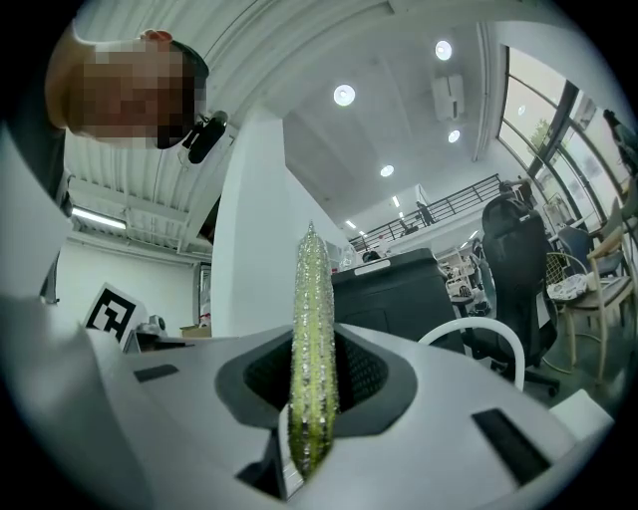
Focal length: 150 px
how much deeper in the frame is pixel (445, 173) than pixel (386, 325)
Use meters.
~3.65 m
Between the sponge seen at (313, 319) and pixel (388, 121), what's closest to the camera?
the sponge seen at (313, 319)
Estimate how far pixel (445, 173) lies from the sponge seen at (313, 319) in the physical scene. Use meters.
~6.72 m
